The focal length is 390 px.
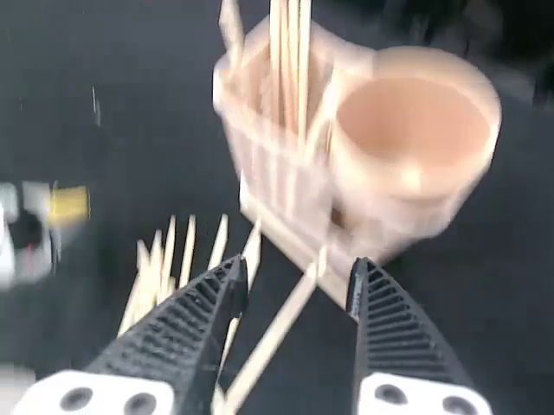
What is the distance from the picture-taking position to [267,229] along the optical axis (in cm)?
34.8

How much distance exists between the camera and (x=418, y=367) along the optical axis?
8.2cm

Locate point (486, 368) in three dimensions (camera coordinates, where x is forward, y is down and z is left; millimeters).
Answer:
(311, 132, -170)

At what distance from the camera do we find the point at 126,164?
37.0 cm

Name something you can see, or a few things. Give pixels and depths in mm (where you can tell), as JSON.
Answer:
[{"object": "loose chopstick", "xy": [273, 332], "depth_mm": 320}, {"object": "basket", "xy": [277, 173], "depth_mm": 271}, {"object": "paper cup", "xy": [407, 139]}]

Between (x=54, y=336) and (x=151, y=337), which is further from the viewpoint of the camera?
(x=54, y=336)

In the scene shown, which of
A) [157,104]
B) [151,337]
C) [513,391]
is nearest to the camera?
[151,337]

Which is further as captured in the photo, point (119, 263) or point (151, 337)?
point (119, 263)

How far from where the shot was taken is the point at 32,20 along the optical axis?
429mm

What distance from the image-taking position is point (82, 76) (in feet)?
1.322

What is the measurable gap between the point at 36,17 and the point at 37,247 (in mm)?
264

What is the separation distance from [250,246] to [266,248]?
0.014m

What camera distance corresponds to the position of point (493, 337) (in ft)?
1.043

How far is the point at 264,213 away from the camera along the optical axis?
1.157ft

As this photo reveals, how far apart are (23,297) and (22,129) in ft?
0.538

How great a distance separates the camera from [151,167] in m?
0.369

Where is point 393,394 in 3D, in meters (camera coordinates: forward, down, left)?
(0.075, 0.036, -0.023)

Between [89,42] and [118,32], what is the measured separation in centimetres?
3.2
